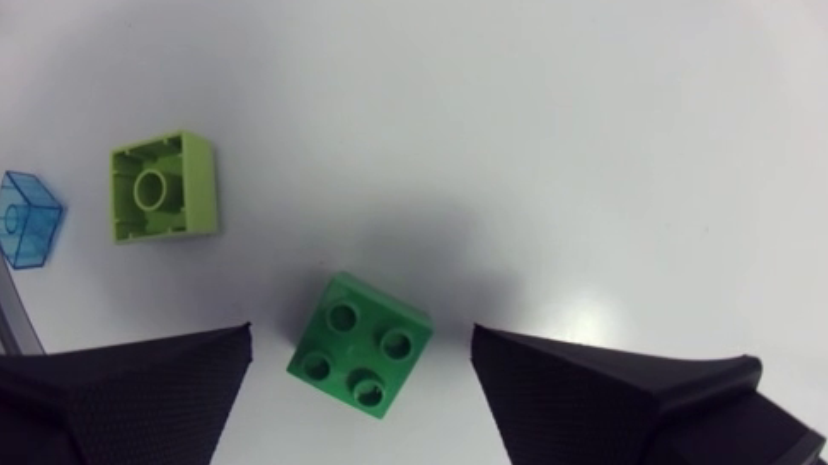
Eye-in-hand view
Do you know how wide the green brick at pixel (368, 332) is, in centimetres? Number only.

3.1

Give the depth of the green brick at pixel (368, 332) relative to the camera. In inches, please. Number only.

4.1

